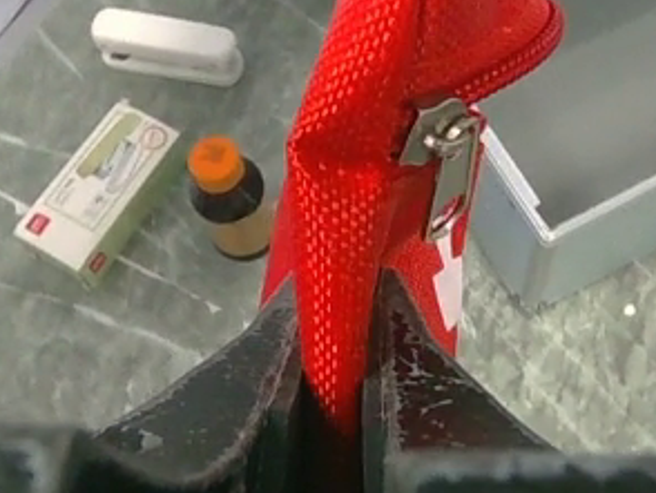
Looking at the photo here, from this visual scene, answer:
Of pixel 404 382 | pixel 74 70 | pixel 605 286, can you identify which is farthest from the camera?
pixel 74 70

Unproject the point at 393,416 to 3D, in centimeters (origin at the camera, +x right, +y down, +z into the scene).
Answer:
(0.7, 1.6, 8.6)

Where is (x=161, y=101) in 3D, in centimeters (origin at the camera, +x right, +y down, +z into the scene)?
(-11.9, -10.5, 63.2)

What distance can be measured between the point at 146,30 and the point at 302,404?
0.556 metres

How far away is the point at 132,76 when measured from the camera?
0.644m

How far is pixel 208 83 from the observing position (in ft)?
2.077

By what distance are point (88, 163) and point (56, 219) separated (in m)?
0.041

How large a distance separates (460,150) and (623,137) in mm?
501

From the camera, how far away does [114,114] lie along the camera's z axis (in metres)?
0.590

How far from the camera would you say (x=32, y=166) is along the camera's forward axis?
0.622m

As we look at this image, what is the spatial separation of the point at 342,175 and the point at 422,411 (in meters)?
0.026

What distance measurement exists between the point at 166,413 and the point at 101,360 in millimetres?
490

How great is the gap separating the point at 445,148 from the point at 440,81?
0.033 ft

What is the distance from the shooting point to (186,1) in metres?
0.668

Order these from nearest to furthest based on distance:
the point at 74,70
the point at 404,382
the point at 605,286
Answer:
1. the point at 404,382
2. the point at 605,286
3. the point at 74,70

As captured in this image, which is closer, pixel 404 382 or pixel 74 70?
pixel 404 382

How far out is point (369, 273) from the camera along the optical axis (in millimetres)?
99

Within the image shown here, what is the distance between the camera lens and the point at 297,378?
96mm

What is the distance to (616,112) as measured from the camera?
1.909 ft

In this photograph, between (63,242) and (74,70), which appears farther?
(74,70)

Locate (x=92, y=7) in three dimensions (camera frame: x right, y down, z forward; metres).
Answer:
(-0.181, -0.185, 0.675)

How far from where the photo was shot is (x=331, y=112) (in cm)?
9.1
